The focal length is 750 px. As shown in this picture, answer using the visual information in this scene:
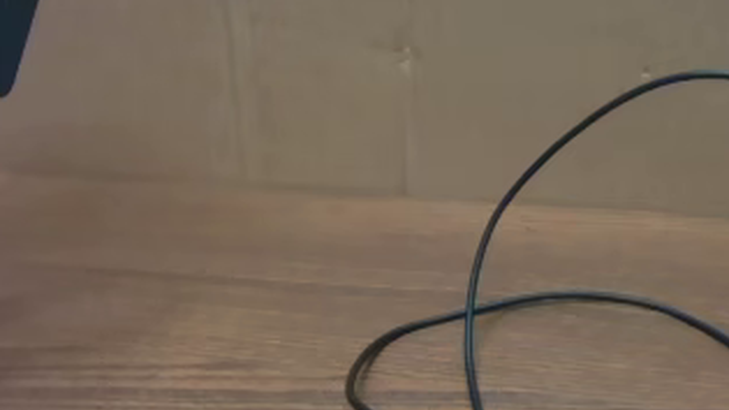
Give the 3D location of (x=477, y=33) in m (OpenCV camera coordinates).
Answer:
(0.090, -0.133, 0.584)

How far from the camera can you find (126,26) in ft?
2.228

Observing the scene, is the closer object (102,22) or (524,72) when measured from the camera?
(524,72)

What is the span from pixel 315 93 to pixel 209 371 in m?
0.281

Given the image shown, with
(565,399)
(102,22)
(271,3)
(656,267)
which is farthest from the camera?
(102,22)

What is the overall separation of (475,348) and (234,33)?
35.3 centimetres

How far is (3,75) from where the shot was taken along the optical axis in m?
0.376

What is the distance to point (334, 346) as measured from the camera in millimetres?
450

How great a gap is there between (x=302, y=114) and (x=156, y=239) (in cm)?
15.5

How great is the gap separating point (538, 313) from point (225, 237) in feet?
0.849

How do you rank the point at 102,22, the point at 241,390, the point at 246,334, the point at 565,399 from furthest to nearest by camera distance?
the point at 102,22 > the point at 246,334 > the point at 241,390 > the point at 565,399

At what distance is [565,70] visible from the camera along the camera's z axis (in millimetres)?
570

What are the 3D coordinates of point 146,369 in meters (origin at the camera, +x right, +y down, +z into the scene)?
(-0.120, 0.093, 0.446)

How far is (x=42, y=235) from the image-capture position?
0.627 metres

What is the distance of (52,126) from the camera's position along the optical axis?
2.425 ft

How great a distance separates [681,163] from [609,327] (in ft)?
0.639

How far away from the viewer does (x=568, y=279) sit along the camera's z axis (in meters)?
0.499

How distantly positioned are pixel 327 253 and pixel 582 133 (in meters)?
0.221

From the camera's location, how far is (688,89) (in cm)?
54.5

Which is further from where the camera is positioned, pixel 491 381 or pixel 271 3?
pixel 271 3

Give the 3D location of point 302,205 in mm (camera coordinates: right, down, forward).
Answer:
(-49, 1, 651)

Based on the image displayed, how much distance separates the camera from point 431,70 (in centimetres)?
60.6

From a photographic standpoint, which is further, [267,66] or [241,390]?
[267,66]
